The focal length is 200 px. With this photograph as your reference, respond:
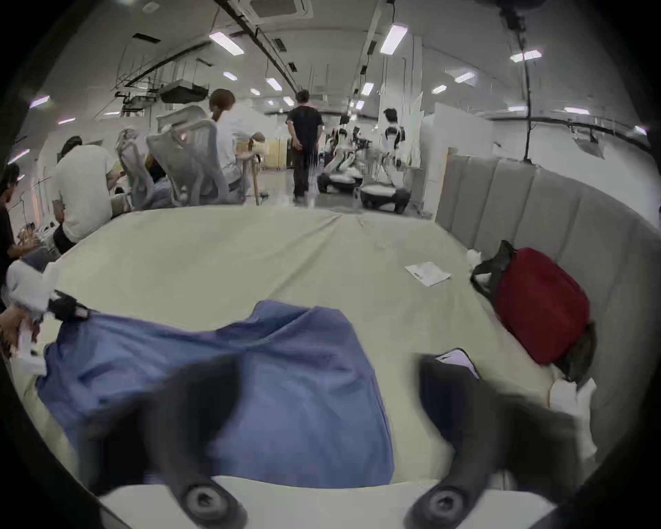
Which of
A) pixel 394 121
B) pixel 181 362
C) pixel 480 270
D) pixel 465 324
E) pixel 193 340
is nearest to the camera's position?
pixel 181 362

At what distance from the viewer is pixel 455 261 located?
510mm

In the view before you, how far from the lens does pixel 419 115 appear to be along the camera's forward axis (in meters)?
2.55

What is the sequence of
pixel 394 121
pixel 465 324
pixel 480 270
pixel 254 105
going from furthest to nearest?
pixel 254 105, pixel 394 121, pixel 480 270, pixel 465 324

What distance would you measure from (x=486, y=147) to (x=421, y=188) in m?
1.28

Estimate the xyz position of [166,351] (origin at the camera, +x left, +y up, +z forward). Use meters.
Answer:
(0.241, -0.128, 0.203)

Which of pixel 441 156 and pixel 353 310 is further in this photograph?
pixel 441 156

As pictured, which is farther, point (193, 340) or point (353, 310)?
point (353, 310)

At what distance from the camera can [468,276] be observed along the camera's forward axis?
440mm

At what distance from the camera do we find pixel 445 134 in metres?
2.03

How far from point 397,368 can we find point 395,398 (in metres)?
0.05

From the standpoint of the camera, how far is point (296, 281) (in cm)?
38.6

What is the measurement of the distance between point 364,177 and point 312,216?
3.27 metres

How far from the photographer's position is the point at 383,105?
4094 millimetres

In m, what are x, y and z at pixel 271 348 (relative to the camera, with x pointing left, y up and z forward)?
(0.077, -0.108, 0.233)

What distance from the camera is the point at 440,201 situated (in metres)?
0.78

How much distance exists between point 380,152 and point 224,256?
2596 millimetres

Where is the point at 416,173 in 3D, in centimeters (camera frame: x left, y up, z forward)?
(-143.7, 151.7, 284.9)

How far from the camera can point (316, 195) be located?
3.31 metres

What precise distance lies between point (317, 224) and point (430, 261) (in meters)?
0.39

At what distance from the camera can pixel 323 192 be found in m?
3.44

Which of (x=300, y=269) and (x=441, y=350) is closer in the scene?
(x=441, y=350)

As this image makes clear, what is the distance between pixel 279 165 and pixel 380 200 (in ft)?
15.62
